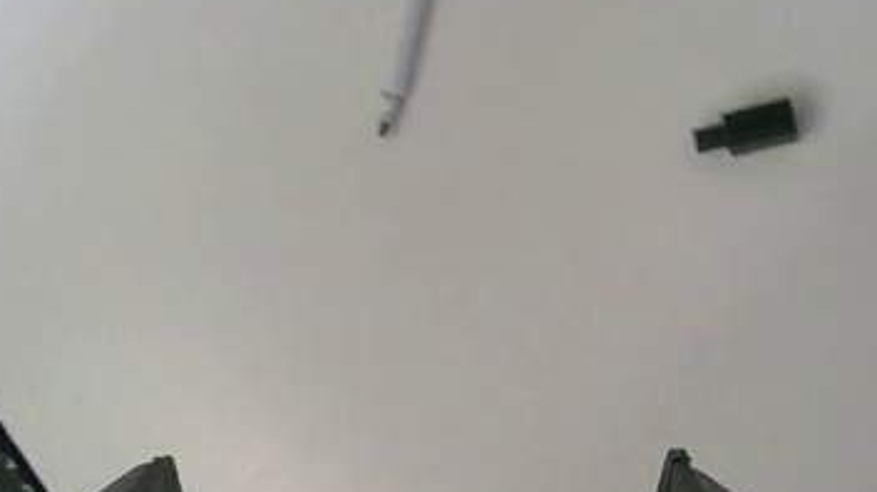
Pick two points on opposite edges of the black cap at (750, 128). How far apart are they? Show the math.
Physical span ≈ 3.4 cm
Edges: (693, 143), (797, 117)
Span in the image = √((797 - 693)² + (143 - 117)²) = 107 px
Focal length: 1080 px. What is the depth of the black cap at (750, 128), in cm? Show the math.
Distance = focal length × physical span / span in the image = 1080 × 3.4 / 107 = 34.3 cm
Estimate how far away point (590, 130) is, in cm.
38.5
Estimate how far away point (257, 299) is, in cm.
42.7
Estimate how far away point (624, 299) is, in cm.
37.0
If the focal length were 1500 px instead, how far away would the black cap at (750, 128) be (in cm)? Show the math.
Distance = focal length × physical span / span in the image = 1500 × 3.4 / 107 = 47.7 cm
